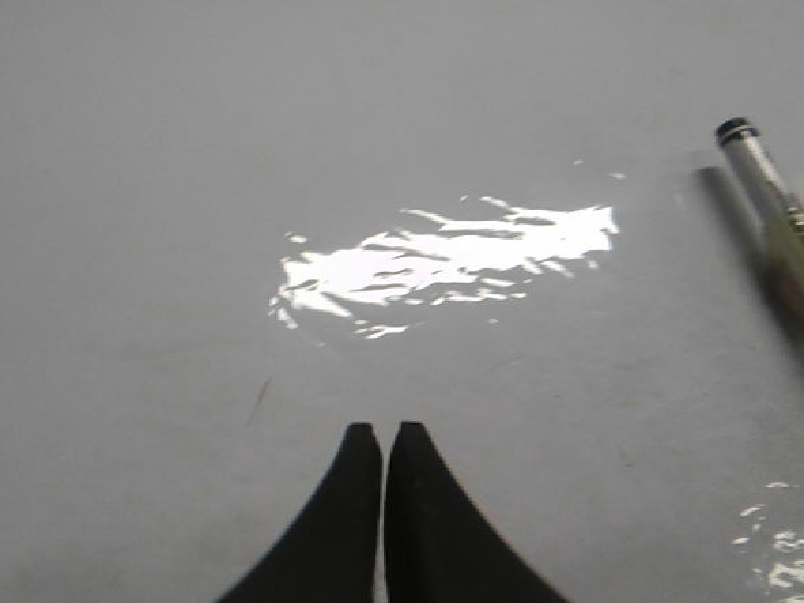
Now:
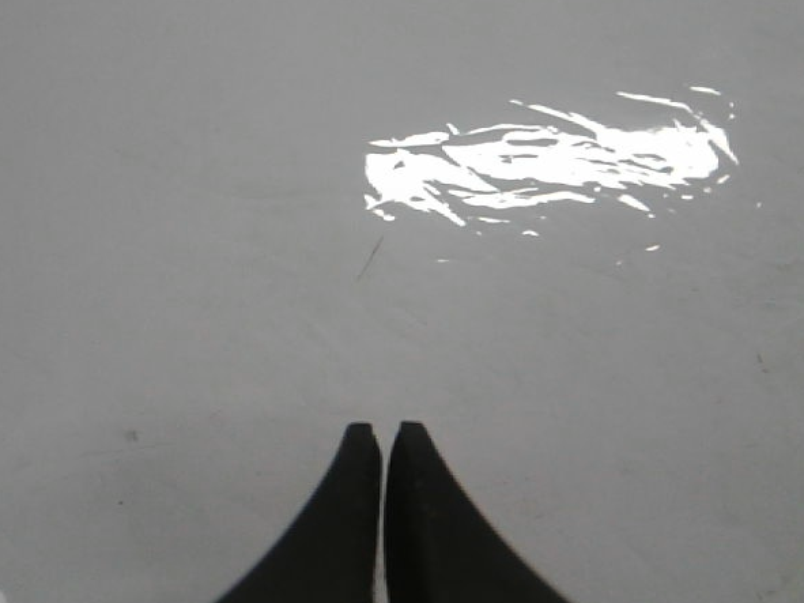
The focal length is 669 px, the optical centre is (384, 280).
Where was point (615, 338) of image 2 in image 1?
[493, 450]
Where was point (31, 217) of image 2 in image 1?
out of view
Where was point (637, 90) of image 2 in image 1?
[485, 221]
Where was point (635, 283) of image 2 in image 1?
[504, 396]
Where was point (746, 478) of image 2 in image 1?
[624, 570]
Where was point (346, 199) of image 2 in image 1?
[231, 347]
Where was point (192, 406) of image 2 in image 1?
[86, 581]
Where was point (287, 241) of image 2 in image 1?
[175, 396]
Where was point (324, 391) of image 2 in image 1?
[222, 544]
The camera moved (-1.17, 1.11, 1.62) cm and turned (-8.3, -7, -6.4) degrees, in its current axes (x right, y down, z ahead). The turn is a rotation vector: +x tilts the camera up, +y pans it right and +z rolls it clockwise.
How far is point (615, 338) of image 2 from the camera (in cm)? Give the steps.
Match in image 1: (493, 450)
Lens distortion: small
With the camera's turn undone = (493, 450) rotated by (8.3, 7, 6.4) degrees = (560, 368)
Parallax in x = 560 - 615 = -55 px
Pixels from centre = 560 - 384 = 176 px
Depth = (focal length × move right - pixels from centre × move ahead) / parallax = (669 × (-1.17) - 176 × 1.62) / (-55) = (-782.73 - 285.12) / (-55) = -1067.85 / (-55) = 19.4 cm
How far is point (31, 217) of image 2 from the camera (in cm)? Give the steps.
Match in image 1: out of view, so can't triangulate
Depth ≈ 21.1 cm
